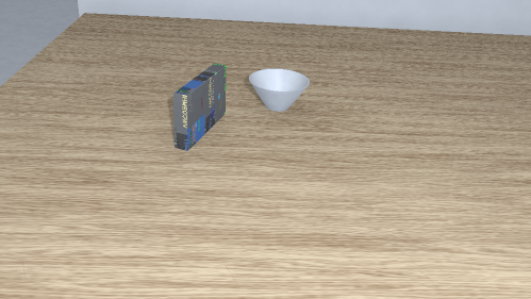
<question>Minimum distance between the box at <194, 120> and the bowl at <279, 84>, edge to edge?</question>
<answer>about 1.5 inches</answer>
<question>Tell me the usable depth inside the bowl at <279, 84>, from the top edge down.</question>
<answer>about 1.4 inches</answer>
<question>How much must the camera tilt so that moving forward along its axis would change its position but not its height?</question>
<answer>about 30°</answer>
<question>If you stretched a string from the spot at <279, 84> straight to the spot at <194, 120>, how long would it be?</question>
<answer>about 7.2 inches</answer>
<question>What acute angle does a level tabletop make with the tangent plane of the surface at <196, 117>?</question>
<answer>about 90°</answer>
